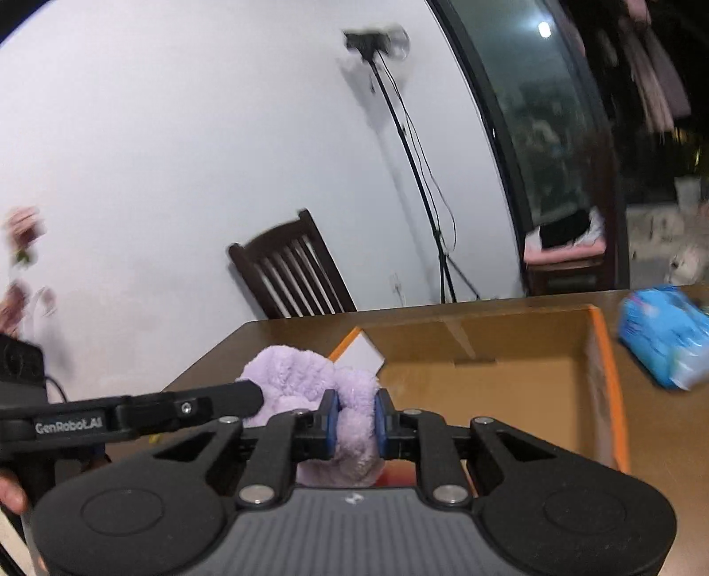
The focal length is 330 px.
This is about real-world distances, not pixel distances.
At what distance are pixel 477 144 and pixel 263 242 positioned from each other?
120.0cm

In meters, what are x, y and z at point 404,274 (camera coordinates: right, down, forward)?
(0.266, -0.255, 1.779)

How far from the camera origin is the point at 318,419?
0.106 metres

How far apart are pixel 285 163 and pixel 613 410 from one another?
1.218 meters

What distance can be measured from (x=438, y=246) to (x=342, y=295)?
2.236ft

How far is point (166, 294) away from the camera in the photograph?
29.99 inches

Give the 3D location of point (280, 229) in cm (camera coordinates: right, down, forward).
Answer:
(-24.6, -30.1, 104.0)

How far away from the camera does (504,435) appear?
0.083 meters

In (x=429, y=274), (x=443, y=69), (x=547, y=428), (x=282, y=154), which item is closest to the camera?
(x=547, y=428)

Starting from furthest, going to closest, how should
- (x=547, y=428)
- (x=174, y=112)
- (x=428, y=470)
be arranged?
(x=174, y=112)
(x=547, y=428)
(x=428, y=470)

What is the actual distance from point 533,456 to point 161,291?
87.9 centimetres

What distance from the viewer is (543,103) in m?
1.207

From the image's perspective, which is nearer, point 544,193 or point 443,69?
point 443,69

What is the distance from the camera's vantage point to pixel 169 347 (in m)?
0.765

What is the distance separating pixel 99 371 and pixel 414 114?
5.594ft

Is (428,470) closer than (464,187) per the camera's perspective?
Yes

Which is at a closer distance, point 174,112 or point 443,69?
point 174,112

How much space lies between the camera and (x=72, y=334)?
547 mm

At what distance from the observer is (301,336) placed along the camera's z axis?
70.3 cm

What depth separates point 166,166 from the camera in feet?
2.421

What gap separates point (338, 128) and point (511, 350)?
1.403 meters

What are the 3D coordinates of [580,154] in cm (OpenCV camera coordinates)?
(117.9, -87.1, 126.5)

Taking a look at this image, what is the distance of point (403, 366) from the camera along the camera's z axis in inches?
18.26
